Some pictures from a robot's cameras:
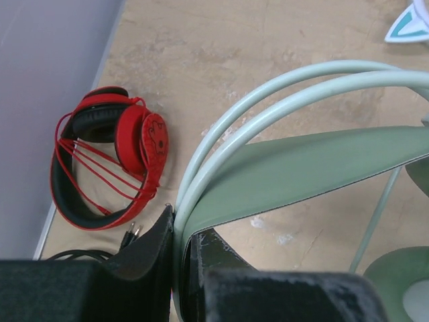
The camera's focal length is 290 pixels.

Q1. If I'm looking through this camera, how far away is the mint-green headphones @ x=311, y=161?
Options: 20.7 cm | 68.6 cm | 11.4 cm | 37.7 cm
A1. 11.4 cm

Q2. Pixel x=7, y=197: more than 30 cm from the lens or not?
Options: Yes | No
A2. Yes

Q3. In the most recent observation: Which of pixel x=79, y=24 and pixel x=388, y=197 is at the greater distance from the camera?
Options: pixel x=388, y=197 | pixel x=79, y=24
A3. pixel x=79, y=24

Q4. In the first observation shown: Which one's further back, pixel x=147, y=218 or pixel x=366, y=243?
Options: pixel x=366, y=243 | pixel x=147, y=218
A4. pixel x=147, y=218

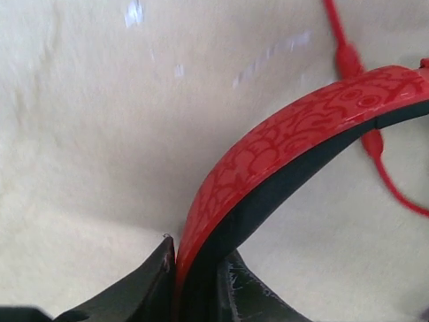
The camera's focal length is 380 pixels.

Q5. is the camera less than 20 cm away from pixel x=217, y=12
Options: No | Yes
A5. Yes

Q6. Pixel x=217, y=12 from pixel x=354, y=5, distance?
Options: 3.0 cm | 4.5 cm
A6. 4.5 cm

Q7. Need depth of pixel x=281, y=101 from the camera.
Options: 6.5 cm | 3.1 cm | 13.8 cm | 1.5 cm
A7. 13.8 cm

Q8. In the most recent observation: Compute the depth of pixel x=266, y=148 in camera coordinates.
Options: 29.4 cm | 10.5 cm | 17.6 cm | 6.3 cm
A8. 10.5 cm

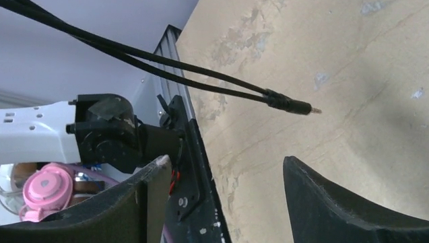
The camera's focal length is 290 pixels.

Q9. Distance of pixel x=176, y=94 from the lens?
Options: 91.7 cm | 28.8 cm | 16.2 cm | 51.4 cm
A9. 51.4 cm

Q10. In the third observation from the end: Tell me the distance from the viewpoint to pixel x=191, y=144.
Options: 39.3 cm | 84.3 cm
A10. 39.3 cm

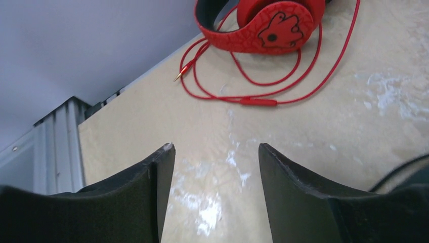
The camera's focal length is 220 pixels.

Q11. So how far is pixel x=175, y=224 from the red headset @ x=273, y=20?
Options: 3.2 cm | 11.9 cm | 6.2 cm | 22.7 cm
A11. 22.7 cm

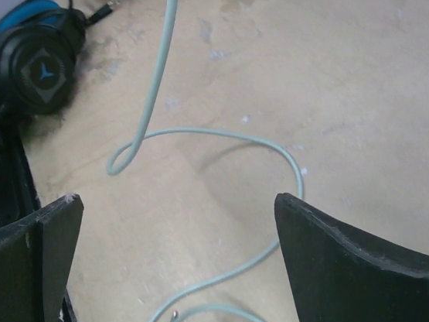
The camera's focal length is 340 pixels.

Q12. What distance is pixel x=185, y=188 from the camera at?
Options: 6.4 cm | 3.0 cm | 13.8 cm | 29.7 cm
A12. 29.7 cm

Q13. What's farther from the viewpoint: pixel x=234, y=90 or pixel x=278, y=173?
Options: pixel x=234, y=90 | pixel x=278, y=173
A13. pixel x=234, y=90

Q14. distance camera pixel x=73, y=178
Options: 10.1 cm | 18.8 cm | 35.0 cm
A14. 35.0 cm

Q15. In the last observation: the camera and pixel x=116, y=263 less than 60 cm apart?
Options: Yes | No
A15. Yes

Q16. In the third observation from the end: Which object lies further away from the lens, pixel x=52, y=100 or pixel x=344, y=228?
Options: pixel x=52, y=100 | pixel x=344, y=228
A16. pixel x=52, y=100

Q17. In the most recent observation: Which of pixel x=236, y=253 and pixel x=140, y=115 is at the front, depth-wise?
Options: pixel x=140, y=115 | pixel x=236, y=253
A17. pixel x=236, y=253

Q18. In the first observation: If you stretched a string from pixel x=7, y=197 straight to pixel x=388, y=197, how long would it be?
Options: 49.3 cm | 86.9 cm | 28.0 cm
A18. 49.3 cm

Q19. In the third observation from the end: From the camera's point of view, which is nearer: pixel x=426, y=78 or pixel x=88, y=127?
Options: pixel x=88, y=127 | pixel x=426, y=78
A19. pixel x=426, y=78

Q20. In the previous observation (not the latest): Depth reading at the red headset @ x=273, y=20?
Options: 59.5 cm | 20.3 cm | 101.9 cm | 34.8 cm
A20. 20.3 cm

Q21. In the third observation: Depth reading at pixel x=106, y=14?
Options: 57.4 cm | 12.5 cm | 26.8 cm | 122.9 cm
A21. 57.4 cm

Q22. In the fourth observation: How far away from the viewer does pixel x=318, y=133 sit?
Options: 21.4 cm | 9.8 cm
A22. 21.4 cm

